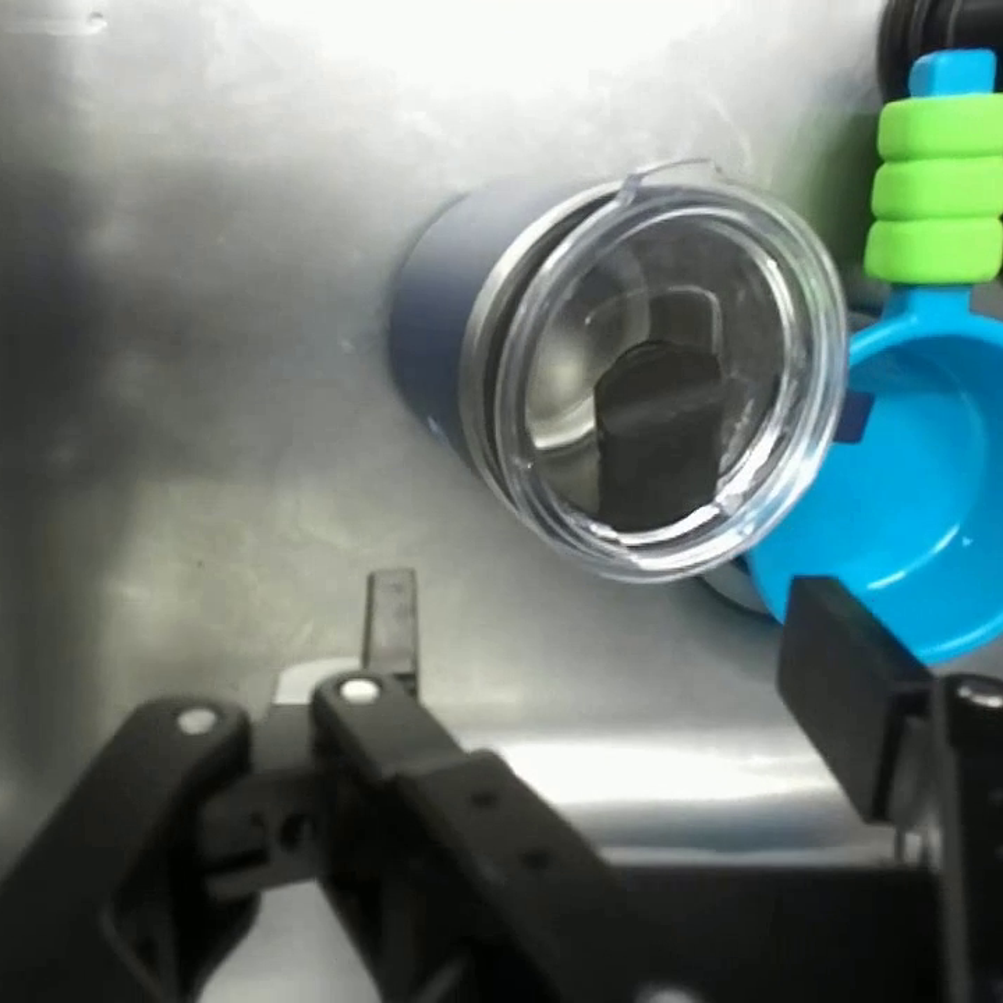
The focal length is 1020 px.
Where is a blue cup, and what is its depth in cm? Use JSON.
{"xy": [936, 517], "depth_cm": 37.4}
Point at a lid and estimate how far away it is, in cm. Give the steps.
Position in the image: (670, 374)
Opposite edges: (571, 552), (773, 201)
Span in pixels = √((773 - 571)² + (552 - 201)²) = 405 px
True span ≈ 8.9 cm
Distance from the camera = focal length × true span / span in pixels = 1020 × 8.9 / 405 = 22.4 cm
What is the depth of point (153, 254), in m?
0.296
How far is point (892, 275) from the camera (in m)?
0.305
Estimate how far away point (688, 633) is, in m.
0.370
